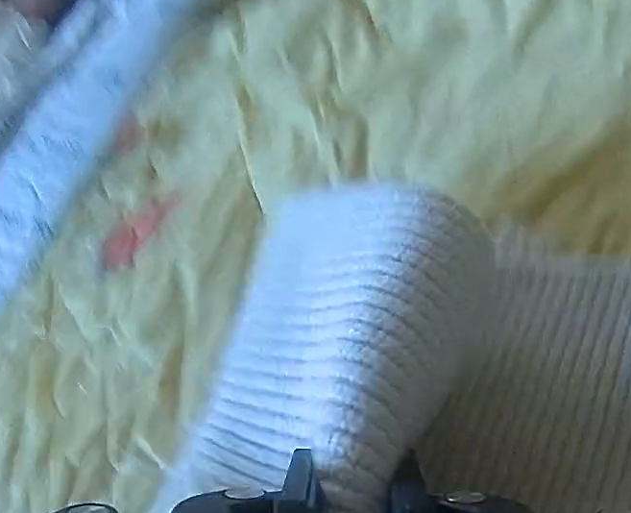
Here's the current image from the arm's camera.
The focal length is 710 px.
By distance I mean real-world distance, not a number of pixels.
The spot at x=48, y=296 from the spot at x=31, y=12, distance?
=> 54.3cm
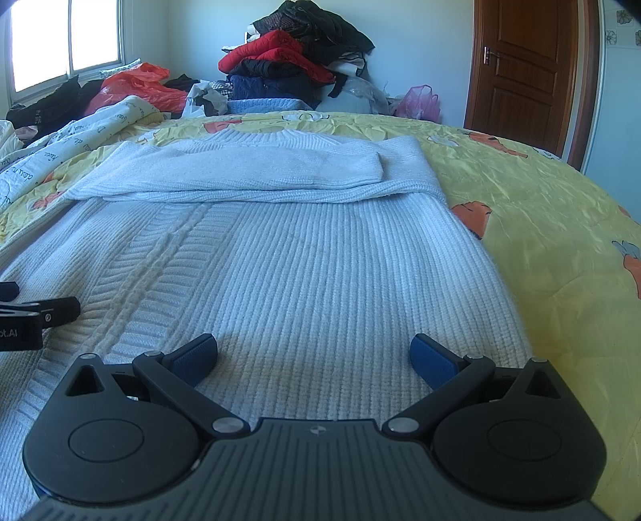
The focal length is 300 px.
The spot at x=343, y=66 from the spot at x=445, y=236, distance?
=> 183.6cm
